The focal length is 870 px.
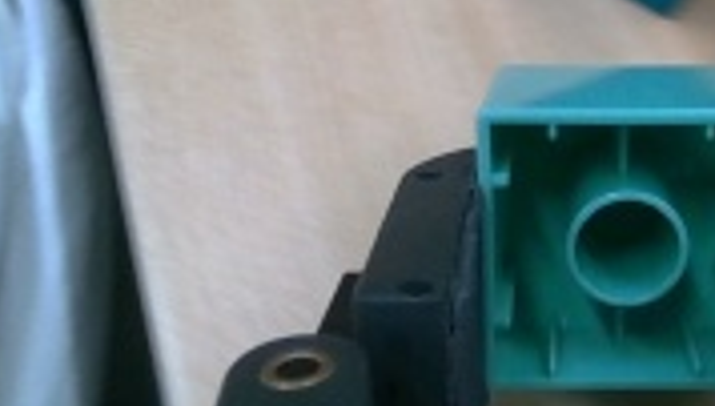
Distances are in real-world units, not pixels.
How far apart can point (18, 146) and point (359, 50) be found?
0.087 m

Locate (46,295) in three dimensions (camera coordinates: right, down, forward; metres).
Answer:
(-0.057, 0.017, 0.183)

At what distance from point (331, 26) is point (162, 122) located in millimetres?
30

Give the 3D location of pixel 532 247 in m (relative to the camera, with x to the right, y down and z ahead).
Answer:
(0.019, 0.005, 0.094)

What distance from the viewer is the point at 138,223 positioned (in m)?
0.134

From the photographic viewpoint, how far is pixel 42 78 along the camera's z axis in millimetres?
207

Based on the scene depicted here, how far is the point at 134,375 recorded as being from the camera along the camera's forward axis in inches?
7.40

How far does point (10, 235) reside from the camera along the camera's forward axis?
0.186 meters

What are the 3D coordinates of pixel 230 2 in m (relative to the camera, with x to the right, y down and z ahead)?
(-0.020, -0.034, 0.153)

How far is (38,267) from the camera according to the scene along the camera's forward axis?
0.608 ft

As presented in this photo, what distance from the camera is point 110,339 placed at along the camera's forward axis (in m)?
0.189

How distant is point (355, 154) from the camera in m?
0.134

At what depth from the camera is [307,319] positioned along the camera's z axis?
0.403 ft

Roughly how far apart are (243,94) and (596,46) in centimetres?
5.7

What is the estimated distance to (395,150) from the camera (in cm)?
13.4
